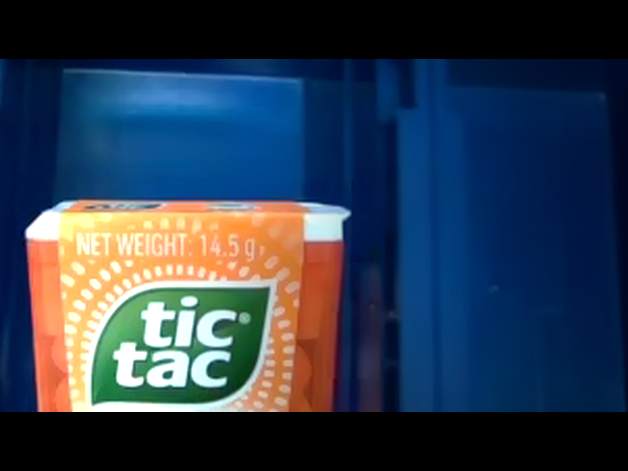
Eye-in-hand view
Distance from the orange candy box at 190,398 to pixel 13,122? around 95 mm
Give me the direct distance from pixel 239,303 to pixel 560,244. around 182 mm
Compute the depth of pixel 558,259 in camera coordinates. around 237 mm
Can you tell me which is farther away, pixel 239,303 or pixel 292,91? pixel 292,91
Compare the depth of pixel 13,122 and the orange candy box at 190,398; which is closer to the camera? the orange candy box at 190,398
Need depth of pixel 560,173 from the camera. around 242 mm
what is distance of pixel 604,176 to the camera around 245 mm
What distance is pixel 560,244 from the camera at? around 238 mm
